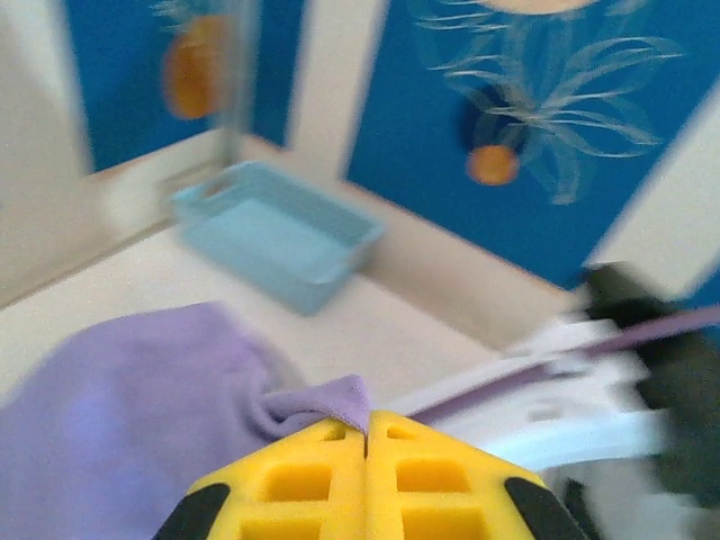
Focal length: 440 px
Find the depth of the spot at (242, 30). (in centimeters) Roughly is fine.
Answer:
70
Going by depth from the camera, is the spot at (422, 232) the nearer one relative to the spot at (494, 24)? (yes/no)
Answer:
no
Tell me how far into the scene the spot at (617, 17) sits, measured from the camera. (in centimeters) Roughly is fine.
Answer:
49
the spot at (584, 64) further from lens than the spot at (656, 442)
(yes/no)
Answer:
yes
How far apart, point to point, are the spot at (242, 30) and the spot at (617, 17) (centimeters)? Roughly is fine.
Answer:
53
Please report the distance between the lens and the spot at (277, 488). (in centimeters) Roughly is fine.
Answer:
7
